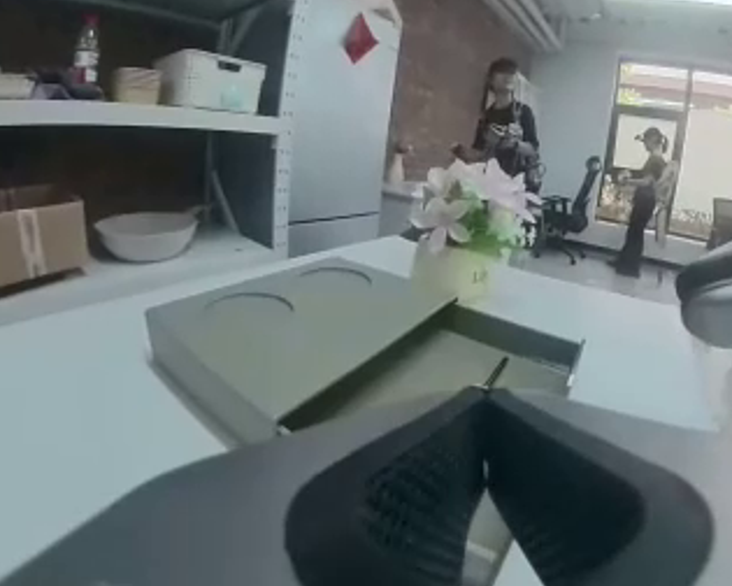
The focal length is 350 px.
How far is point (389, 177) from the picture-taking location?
7.307 ft

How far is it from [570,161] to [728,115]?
6.837 feet

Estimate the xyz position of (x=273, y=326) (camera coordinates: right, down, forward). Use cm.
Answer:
(-7.6, 2.8, 30.0)

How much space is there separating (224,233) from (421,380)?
3.934 ft

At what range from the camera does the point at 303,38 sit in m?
0.938

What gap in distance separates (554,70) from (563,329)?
4531mm

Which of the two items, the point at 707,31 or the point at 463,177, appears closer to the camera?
the point at 463,177

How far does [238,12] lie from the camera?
1097mm

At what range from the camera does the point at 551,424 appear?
3.19 inches

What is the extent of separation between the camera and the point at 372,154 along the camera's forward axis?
142.5 centimetres

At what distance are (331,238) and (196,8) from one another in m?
1.030

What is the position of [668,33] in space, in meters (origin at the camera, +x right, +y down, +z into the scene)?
(3.295, -2.921, 2.295)

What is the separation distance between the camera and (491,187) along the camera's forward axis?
1.221 ft

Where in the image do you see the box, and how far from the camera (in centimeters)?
(282, 340), 28.0 centimeters

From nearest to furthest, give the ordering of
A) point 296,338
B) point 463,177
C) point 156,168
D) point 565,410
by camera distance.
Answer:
point 565,410 < point 296,338 < point 463,177 < point 156,168

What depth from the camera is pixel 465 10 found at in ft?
7.699

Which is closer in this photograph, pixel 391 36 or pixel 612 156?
pixel 391 36

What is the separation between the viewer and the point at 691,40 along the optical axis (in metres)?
2.148
